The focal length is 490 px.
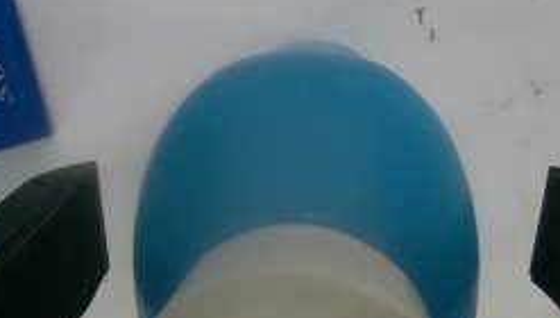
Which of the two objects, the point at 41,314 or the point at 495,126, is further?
the point at 495,126

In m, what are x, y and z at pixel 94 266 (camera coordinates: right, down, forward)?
(-0.036, 0.021, 0.094)

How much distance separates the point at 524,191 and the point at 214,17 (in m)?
0.164

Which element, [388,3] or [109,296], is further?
[109,296]

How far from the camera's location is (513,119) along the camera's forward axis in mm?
223

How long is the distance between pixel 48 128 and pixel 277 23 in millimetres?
118

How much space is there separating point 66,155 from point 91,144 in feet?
0.047

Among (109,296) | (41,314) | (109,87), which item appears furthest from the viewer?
(109,296)

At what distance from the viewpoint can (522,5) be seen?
0.213m

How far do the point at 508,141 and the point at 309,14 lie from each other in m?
0.107

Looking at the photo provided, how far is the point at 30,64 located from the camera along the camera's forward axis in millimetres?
224

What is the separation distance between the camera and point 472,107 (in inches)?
8.79

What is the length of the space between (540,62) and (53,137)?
227 millimetres

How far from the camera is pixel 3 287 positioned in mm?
65

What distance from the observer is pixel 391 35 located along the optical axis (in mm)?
218

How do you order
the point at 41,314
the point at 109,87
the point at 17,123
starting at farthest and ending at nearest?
the point at 109,87
the point at 17,123
the point at 41,314

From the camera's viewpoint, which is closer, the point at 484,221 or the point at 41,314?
the point at 41,314

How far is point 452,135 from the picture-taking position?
226 millimetres

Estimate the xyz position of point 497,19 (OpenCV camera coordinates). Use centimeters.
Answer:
(9.4, -6.1, 21.5)

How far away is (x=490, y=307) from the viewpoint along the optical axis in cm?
24.4

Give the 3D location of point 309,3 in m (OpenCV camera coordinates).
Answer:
(0.013, -0.069, 0.217)

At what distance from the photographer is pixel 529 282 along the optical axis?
240 mm
